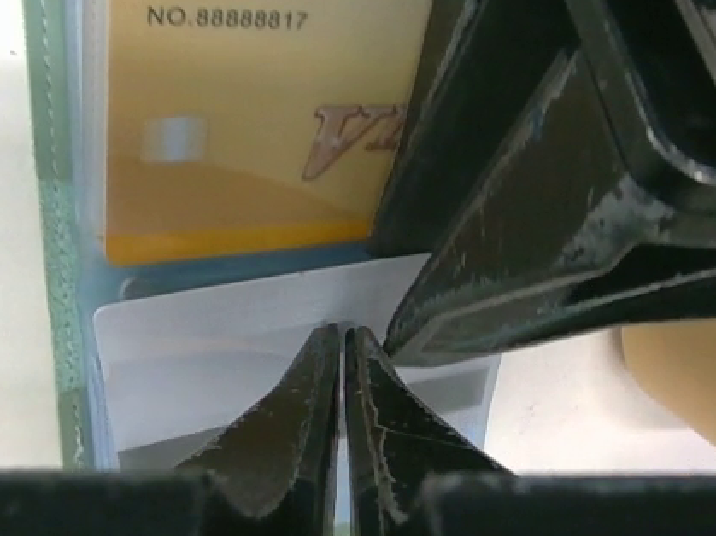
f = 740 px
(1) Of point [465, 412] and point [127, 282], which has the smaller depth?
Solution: point [127, 282]
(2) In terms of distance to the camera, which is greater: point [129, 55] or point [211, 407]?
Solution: point [211, 407]
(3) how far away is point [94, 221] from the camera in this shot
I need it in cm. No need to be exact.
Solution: approximately 13cm
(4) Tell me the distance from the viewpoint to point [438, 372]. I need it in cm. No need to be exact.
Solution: approximately 17cm
